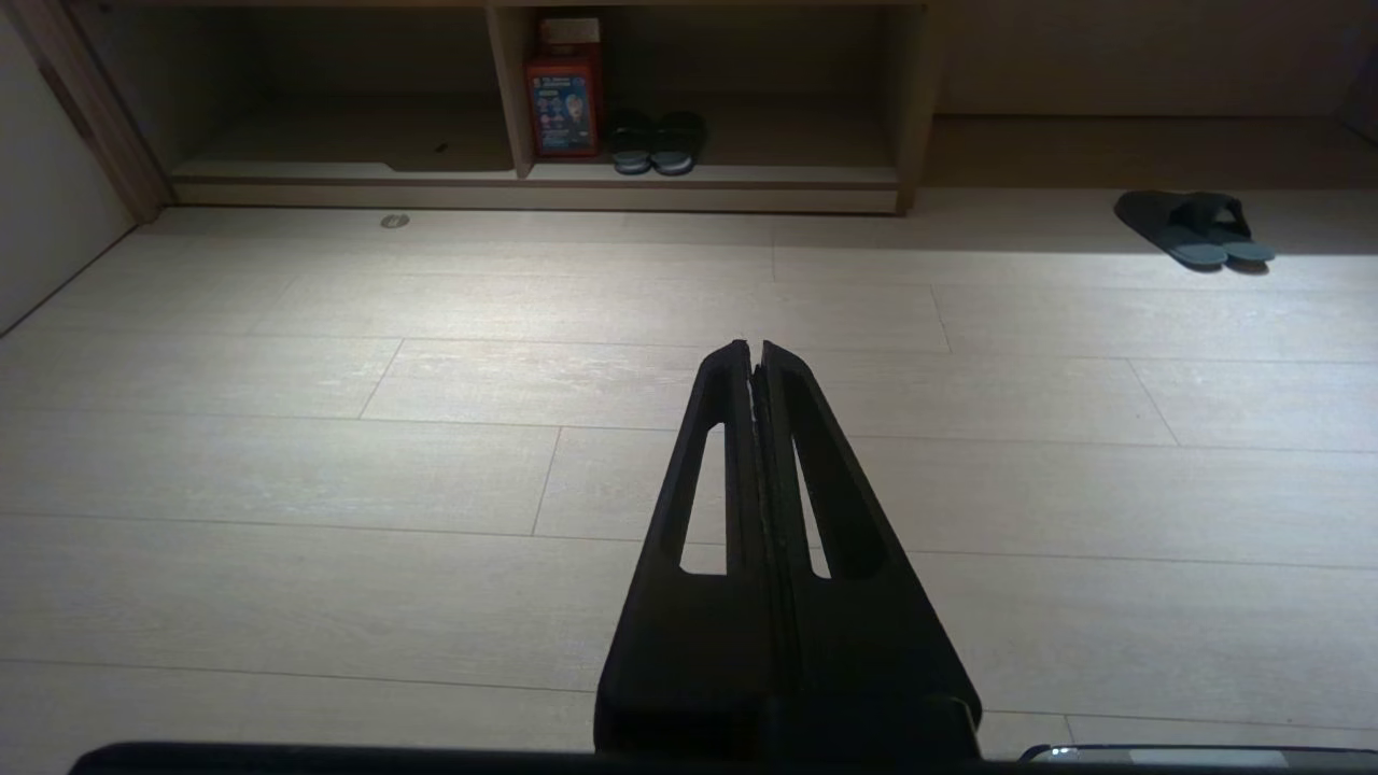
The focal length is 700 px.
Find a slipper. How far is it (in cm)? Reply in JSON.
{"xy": [1155, 213], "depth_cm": 139.3}
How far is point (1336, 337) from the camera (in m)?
1.159
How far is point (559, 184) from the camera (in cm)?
146.9
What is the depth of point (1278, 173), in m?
1.559
